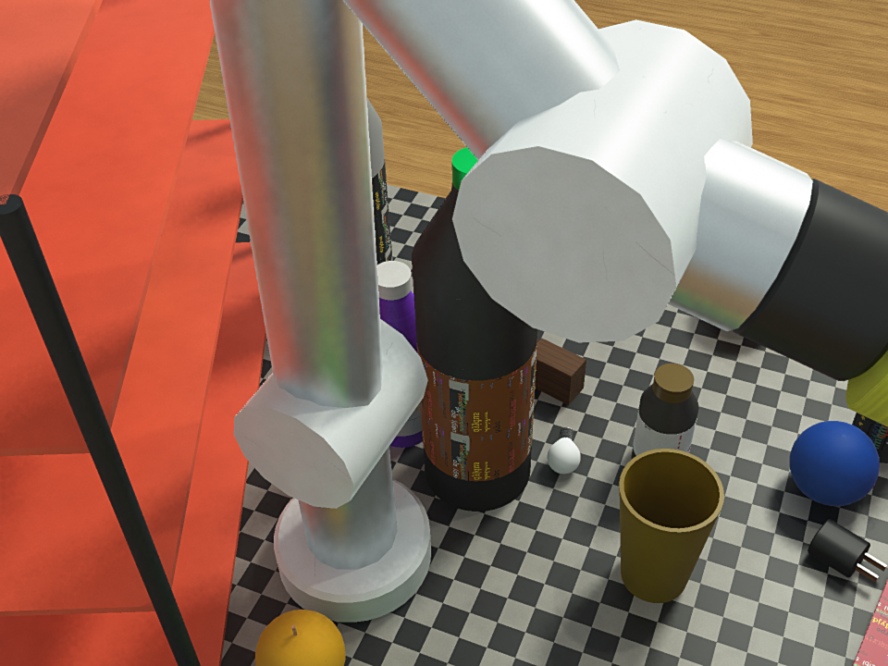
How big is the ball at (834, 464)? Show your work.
True size ≈ 6.4 cm
Endpoints: (834, 421), (834, 505)
Size in the image = 505 - 421 = 84 px
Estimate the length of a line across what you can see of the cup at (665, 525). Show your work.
True size ≈ 6.5 cm
Endpoints: (620, 525), (713, 525)
Size in the image = 713 - 620 = 93 px
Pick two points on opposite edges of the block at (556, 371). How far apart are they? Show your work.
True size ≈ 4.3 cm
Endpoints: (546, 393), (567, 351)
Size in the image = √((567 - 546)² + (393 - 351)²) = 47 px
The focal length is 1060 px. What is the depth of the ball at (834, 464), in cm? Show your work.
Depth = focal length · true size / size in the image = 1060 · 6.4 / 84 = 80.8 cm
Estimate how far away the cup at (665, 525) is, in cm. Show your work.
Depth = focal length · true size / size in the image = 1060 · 6.5 / 93 = 74.1 cm
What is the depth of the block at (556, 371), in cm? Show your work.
Depth = focal length · true size / size in the image = 1060 · 4.3 / 47 = 97.0 cm
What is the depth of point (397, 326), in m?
0.810
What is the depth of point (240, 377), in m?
0.956
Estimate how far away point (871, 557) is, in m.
0.795
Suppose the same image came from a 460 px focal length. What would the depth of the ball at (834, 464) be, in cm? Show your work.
Depth = focal length · true size / size in the image = 460 · 6.4 / 84 = 35.0 cm
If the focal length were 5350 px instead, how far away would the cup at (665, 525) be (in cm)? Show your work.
Depth = focal length · true size / size in the image = 5350 · 6.5 / 93 = 373.9 cm
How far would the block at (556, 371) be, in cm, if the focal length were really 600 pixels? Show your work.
Depth = focal length · true size / size in the image = 600 · 4.3 / 47 = 54.9 cm
